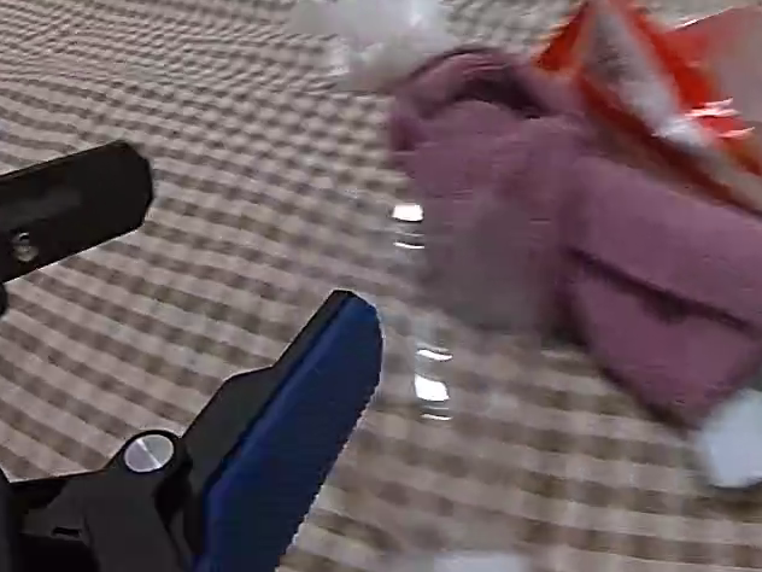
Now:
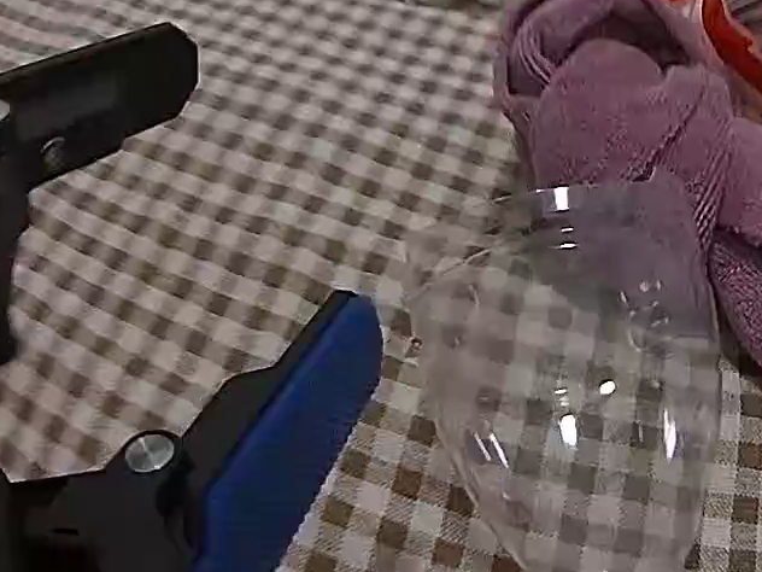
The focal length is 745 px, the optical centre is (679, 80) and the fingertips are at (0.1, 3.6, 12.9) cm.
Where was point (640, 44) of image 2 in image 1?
[506, 102]
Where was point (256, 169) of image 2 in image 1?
[210, 231]
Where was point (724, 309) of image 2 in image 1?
[573, 320]
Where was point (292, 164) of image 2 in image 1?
[239, 226]
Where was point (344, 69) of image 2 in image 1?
[287, 149]
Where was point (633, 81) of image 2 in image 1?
[490, 132]
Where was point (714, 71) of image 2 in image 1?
[570, 121]
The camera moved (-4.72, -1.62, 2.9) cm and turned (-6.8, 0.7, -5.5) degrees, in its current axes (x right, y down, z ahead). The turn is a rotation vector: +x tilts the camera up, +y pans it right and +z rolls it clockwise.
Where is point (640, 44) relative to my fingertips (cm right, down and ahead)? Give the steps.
Match in image 1: (506, 102)
Lens distortion: small
Without the rotation = (506, 102) rotated by (6.8, -0.7, 5.5) degrees = (498, -4)
Disparity in x = 498 − 640 = -142 px
Pixels from centre = 498 − 679 = -181 px
Depth = (focal length × move right − pixels from centre × move ahead) / disparity = (745 × (-4.72) − (-181) × 2.9) / (-142) = (-3516.4 − (-524.9)) / (-142) = -2991.5 / (-142) = 21.1 cm
Right of the camera = (x − centre x) × depth / focal length = (640 − 679) × 21.1 / 745 = -1.1 cm
Down from the camera = (y − centre y) × depth / focal length = (44 − 80) × 21.1 / 745 = -1.0 cm
From the fingertips = (right, down, depth) − fingertips = (-1.1, -1.0, 21.1) − (0.1, 3.6, 12.9) = (-1.2, -4.6, 8.2) cm
Is that point where the fingertips would close? no
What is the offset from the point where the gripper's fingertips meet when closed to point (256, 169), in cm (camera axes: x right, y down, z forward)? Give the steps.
Match in image 1: (210, 231)
Lens distortion: too large to triangulate
Depth ≈ 20.0 cm
Right of the camera ≈ -12.9 cm
Down from the camera ≈ 2.7 cm
From the fingertips = (right, down, depth) − fingertips = (-12.9, 2.7, 20.0) − (0.1, 3.6, 12.9) = (-13.0, -0.9, 7.1) cm
Is that point where the fingertips would close? no
